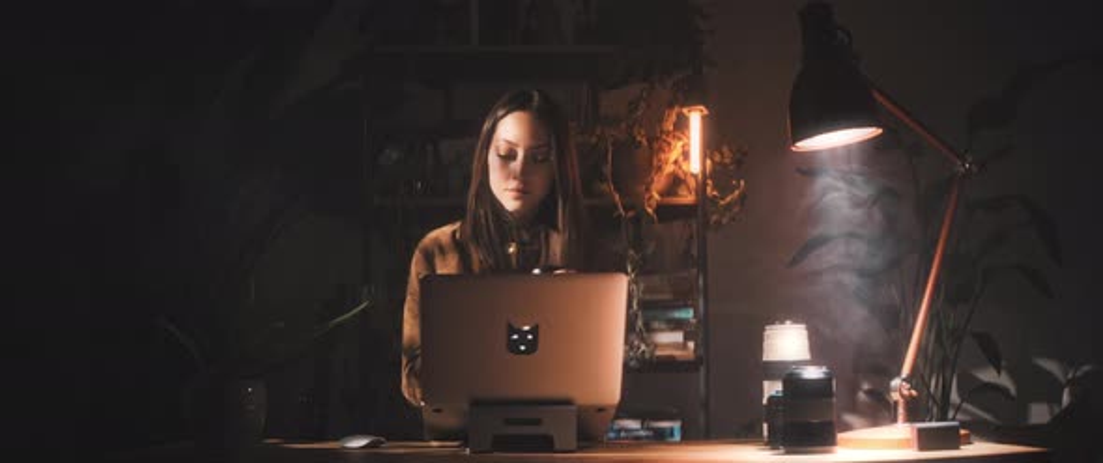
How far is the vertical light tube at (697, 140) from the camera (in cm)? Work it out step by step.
Opposite edges: (693, 105), (700, 174)
Real span: about 22.9 cm
Apparent span = sqrt((700 - 693)^2 + (174 - 105)^2) = 69 px
Focal length: about 900 px
Depth = focal length * real span / apparent span = 900 * 22.9 / 69 = 298.7 cm
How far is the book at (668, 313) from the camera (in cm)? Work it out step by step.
Opposite edges: (642, 313), (694, 313)
Real span: about 17.3 cm
Apparent span = 694 - 642 = 52 px
Depth = focal length * real span / apparent span = 900 * 17.3 / 52 = 299.4 cm
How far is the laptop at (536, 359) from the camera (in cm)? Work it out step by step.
Opposite edges: (421, 355), (625, 357)
Real span: about 34.0 cm
Apparent span = sqrt((625 - 421)^2 + (357 - 355)^2) = 204 px
Depth = focal length * real span / apparent span = 900 * 34.0 / 204 = 150.0 cm
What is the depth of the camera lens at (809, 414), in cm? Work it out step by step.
Opposite edges: (809, 365), (808, 452)
Real span: about 14.2 cm
Apparent span = sqrt((809 - 808)^2 + (452 - 365)^2) = 87 px
Depth = focal length * real span / apparent span = 900 * 14.2 / 87 = 146.9 cm
